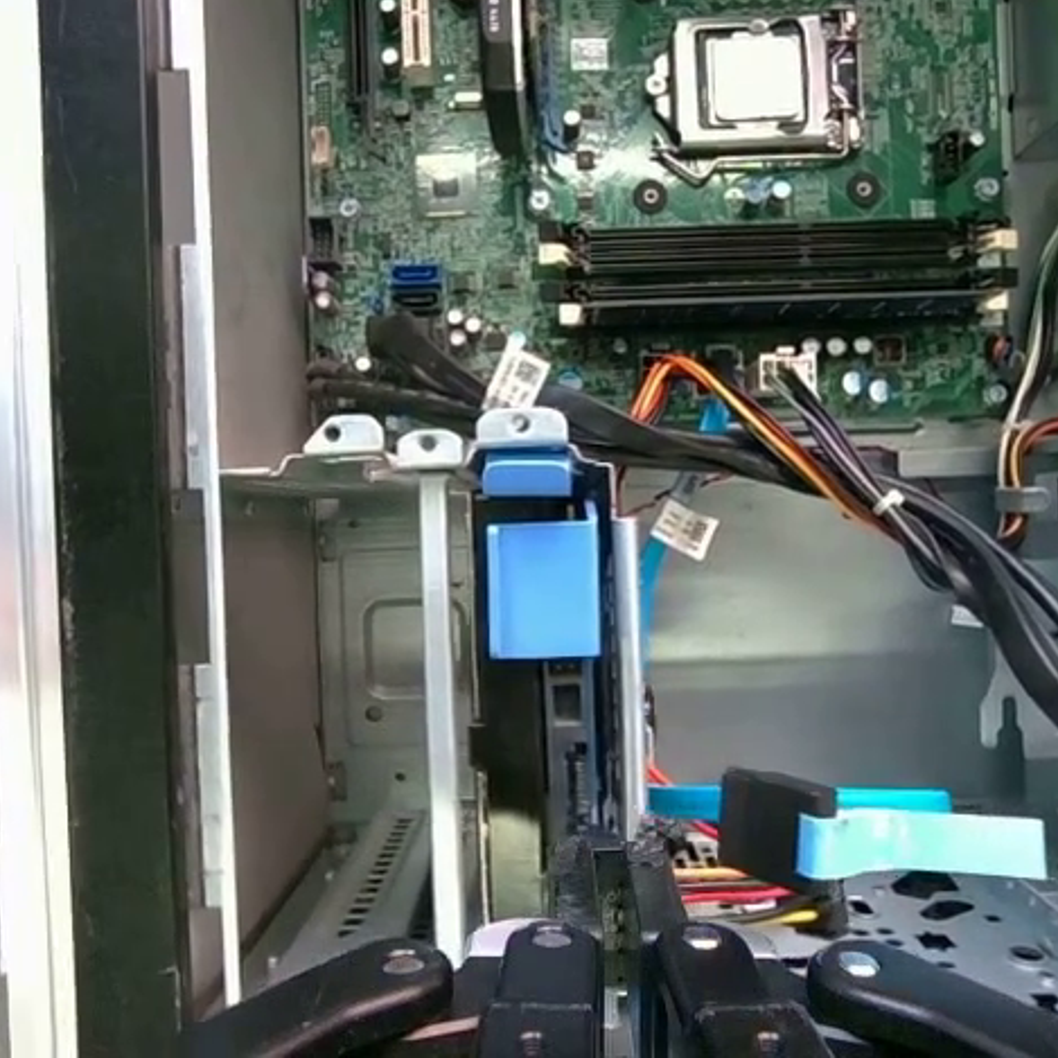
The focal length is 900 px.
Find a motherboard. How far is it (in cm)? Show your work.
Position in the image: (607, 172)
Endpoints: (307, 199), (1004, 199)
Size in the image = 1004 - 307 = 697 px
Actual size: about 24.4 cm
Depth = focal length * actual size / size in the image = 900 * 24.4 / 697 = 31.5 cm
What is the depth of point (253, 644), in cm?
24.5
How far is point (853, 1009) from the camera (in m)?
0.102
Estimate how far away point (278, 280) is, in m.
0.273
